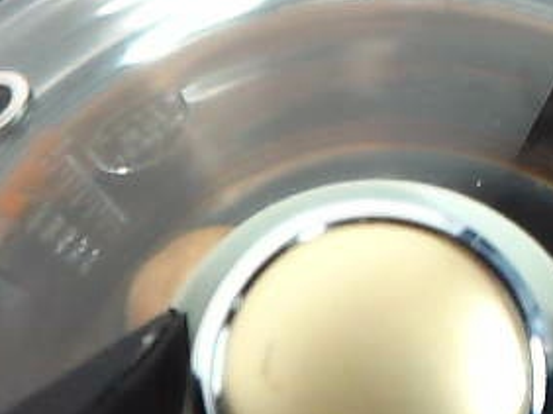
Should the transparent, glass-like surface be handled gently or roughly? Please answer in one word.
Gently

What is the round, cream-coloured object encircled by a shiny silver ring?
It appears to be the knob of a transparent lid.

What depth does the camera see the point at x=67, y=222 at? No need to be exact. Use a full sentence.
Seen from the camera, the point at x=67, y=222 lies at a depth of 8 inches.

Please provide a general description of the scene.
The photo is a close view of a transparent, curved surface that resembles a glass lid, with a round fitting mounted on it. Faint raised markings and blurred orange tones are visible on or through the clear material. A black gripper part enters the view at the lower left.

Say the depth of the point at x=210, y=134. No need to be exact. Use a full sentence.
In camera coordinates, the point at x=210, y=134 has a depth of 8 inches.

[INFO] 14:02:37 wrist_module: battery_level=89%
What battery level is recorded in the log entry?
89%

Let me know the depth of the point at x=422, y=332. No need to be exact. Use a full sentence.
The point at x=422, y=332 sits 5 inches from the camera.

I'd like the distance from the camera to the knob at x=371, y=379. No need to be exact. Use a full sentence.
From the lens, the knob at x=371, y=379 is about 5 inches away.

